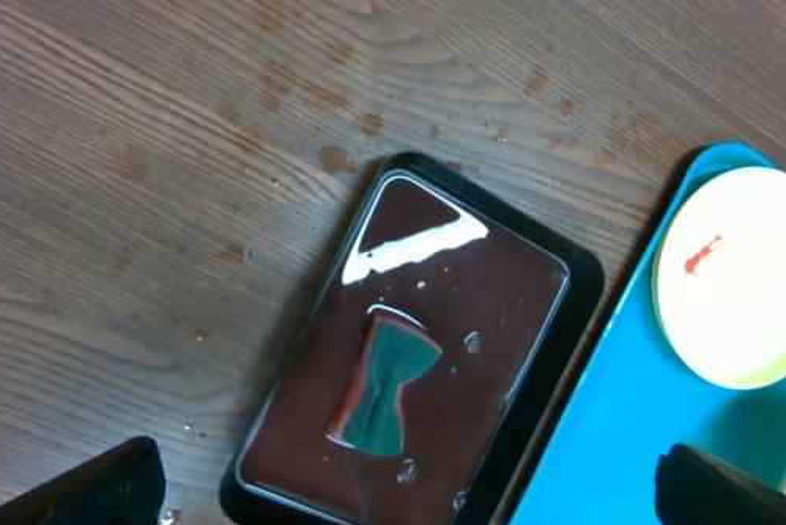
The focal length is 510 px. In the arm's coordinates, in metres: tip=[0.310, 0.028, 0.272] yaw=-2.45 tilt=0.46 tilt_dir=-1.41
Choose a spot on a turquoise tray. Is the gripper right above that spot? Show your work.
Turquoise tray: pixel (641, 407)
Going straight down, the gripper lands at: (313, 307)
Gap right in the image ~ 0.275 m
Gap up in the image ~ -0.089 m
Image right, in the arm's axes = (cos(yaw), sin(yaw)) = (cos(-2.45), sin(-2.45)) = (-0.770, -0.638)
Image up, in the arm's axes = (-sin(yaw), cos(yaw)) = (0.638, -0.770)
Move = gap right * image right + gap up * image up = 0.275 * (-0.770, -0.638) + (-0.089) * (0.638, -0.770) = (-0.269, -0.107) m
Goal = tip + move = (0.310, 0.028) + (-0.269, -0.107) = (0.041, -0.079) m
Distance to move = sqrt((-0.269)**2 + (-0.107)**2) = 0.289 m
Lined up (within 0.02 m)? 0.289 >= 0.02, so no
